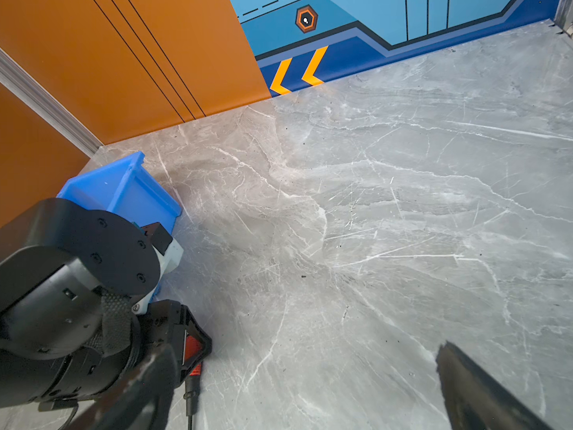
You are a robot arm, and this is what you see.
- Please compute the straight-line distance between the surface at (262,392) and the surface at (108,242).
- 20.5 centimetres
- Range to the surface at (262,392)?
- 27.5 centimetres
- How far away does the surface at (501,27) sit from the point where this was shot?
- 46.2 centimetres
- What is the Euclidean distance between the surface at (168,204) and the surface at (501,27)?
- 69.2 centimetres
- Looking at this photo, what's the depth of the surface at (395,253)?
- 29.6 centimetres
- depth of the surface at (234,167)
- 51.9 centimetres
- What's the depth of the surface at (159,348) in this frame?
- 9.4 centimetres
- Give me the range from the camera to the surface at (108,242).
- 16.3 centimetres
